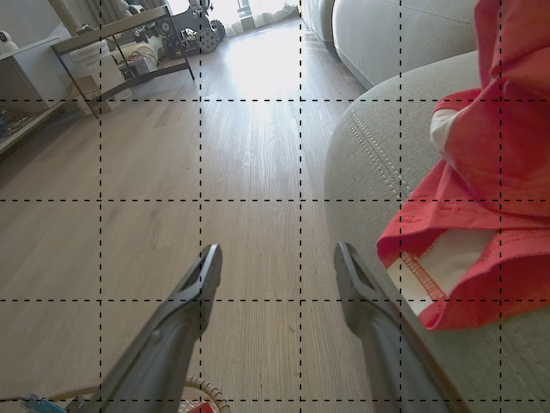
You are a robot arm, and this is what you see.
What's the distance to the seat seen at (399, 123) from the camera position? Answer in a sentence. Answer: It's 0.24 metres away.
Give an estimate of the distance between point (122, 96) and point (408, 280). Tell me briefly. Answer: Around 2.41 metres.
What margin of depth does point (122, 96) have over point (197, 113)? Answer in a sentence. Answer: It's 0.64 metres farther away.
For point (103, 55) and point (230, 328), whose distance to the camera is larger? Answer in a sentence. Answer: The farther one is point (103, 55).
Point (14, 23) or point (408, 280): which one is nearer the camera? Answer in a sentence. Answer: Point (408, 280) sits closer.
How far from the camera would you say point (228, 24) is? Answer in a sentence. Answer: That's 3.06 metres.
